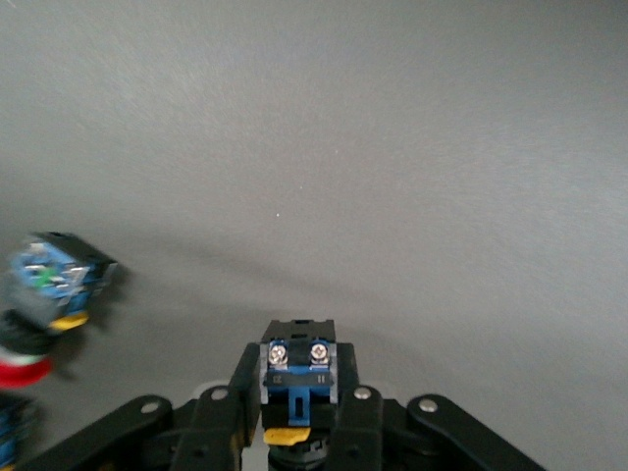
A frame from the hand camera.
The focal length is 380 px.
So how far away from us is the blurred button at pixel (44,295) in this picture? Round it. Reply in plain English.

The camera is 0.19 m from the blurred button at pixel (44,295).

So how far away from us is point (377,244) in this picture? Round it. Reply in plain English.

Its depth is about 0.21 m.

Camera distance of point (22,29)? Round it. Reply in plain English.

Estimated at 0.21 m.

From the viewpoint of this shot, is point (345,424) under 0.2 m away? Yes or no?

yes

